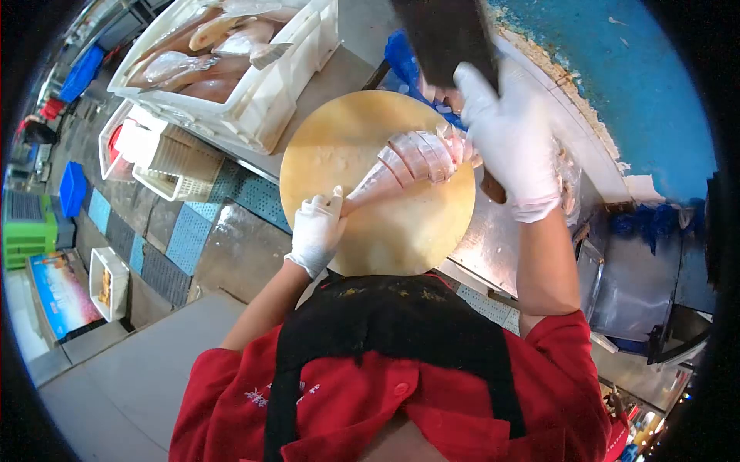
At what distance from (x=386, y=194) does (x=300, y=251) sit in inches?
7.46

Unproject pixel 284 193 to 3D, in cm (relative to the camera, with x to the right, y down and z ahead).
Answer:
(-15.0, -7.7, 44.0)

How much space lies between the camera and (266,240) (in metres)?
1.289

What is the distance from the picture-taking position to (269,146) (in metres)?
0.447

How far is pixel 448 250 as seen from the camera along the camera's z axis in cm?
47.4

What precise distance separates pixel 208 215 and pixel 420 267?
4.271 feet

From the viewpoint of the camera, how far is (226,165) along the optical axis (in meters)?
1.201

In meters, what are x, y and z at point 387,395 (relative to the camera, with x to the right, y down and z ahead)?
(0.019, 0.118, 0.142)

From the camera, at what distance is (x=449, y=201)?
47.4cm

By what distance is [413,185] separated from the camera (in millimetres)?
438

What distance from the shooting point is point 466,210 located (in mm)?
479

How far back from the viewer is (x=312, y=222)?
0.370 m

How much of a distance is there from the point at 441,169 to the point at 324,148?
0.230m

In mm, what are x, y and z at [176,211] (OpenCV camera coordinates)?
(-1227, -141, 1211)

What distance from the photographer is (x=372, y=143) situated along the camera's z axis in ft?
1.481

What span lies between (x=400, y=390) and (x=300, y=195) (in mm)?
382
